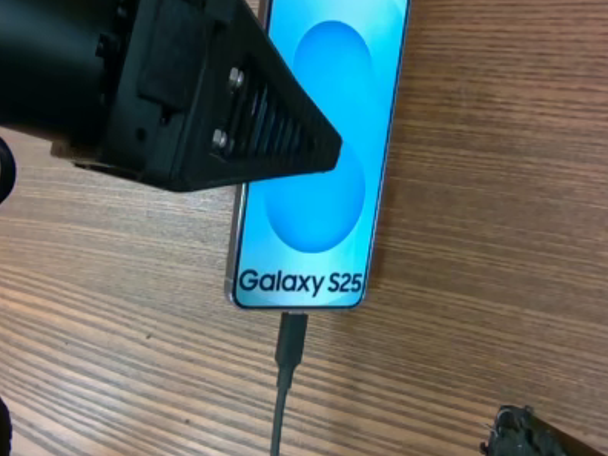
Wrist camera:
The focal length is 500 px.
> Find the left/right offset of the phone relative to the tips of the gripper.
Right: 34 mm.
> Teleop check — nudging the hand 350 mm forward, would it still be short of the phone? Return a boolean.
False
